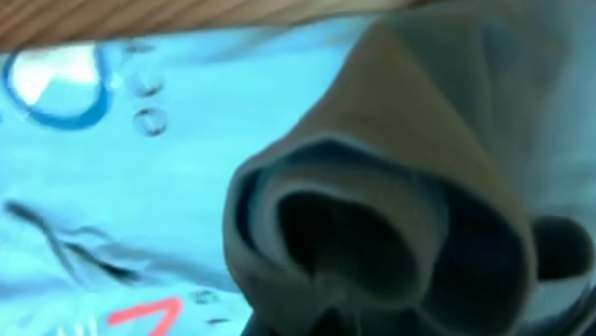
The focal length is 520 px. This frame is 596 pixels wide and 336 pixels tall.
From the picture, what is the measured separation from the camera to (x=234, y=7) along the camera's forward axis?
0.232m

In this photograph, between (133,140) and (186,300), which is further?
(186,300)

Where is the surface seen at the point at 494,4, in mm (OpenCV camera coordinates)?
(78, -65, 203)

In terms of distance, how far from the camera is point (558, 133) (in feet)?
0.706

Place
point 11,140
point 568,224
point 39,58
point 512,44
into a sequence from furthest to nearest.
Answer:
point 11,140 > point 39,58 > point 568,224 > point 512,44

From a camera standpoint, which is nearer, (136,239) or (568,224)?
(568,224)

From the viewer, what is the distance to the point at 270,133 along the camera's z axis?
24.9 cm

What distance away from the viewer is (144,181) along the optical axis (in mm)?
275

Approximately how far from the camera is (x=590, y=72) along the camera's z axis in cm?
20.5

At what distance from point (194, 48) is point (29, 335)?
23.2 cm

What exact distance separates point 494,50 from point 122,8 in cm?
17.1

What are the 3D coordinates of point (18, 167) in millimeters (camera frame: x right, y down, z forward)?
(-155, -1, 284)

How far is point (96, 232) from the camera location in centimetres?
29.3

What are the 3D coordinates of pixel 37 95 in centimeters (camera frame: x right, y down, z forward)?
(-13.2, -3.7, 25.9)

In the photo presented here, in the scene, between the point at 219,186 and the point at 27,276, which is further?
the point at 27,276

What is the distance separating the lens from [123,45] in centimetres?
25.1

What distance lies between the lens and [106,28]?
25.1 cm

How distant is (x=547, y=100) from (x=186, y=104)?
0.163 metres

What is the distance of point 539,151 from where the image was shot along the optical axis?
0.218 meters

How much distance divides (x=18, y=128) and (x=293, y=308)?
23.6 centimetres

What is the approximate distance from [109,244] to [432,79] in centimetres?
19.8

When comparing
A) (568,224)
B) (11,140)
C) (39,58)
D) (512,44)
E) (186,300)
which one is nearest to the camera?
(512,44)

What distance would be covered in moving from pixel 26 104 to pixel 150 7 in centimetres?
8.5
